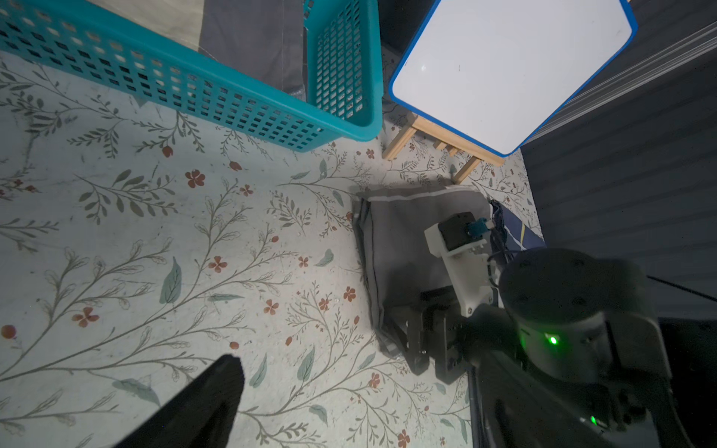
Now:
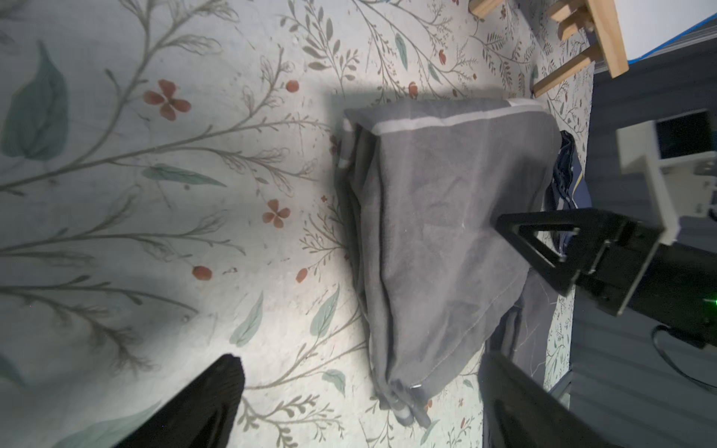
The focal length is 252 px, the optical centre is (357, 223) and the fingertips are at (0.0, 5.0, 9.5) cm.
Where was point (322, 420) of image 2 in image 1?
[312, 443]
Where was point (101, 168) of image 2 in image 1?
[192, 301]
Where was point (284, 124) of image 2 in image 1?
[272, 259]
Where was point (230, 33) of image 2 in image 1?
[243, 226]
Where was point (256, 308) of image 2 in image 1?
[263, 364]
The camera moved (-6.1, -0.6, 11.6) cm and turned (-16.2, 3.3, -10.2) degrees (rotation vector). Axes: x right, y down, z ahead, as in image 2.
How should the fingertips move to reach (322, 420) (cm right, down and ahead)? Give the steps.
Same point in image 1: (312, 443)
Lens distortion: small
Corrected for the turn = (312, 443) rotated by (16.2, -3.3, 10.2) degrees = (279, 332)
Parallax in y = 332 - 420 = -88 px
Pixels from centre = 332 - 223 = 109 px
Depth = (focal length * move down - pixels from centre * move ahead) / parallax = (252 * (-0.6) - 109 * 11.6) / (-88) = (-151.2 - 1264.4) / (-88) = -1415.6 / (-88) = 16.1 cm
Right of the camera ≈ -2.2 cm
Down from the camera ≈ 11.9 cm
From the fingertips = (right, down, depth) - fingertips = (-2.2, 11.9, 16.1) - (0.0, 5.0, 9.5) = (-2.2, 6.9, 6.6) cm
Would the fingertips close on that exact spot? no
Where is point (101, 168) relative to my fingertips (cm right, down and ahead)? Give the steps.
Same point in image 1: (192, 301)
Lens distortion: small
Corrected for the turn = (192, 301) rotated by (16.2, -3.3, 10.2) degrees = (171, 198)
Parallax in x = 171 - 101 = 70 px
Pixels from centre = 171 - 357 = -186 px
Depth = (focal length * move right - pixels from centre * move ahead) / parallax = (252 * (-6.1) - (-186) * 11.6) / 70 = (-1537.2 - (-2157.6)) / 70 = 620.4 / 70 = 8.9 cm
Right of the camera = (x - centre x) * depth / focal length = (101 - 357) * 8.9 / 252 = -9.0 cm
Down from the camera = (y - centre y) * depth / focal length = (168 - 223) * 8.9 / 252 = -1.9 cm
From the fingertips = (right, down, depth) - fingertips = (-9.0, -1.9, 8.9) - (0.0, 5.0, 9.5) = (-9.0, -6.9, -0.6) cm
Would the fingertips close on that exact spot? no
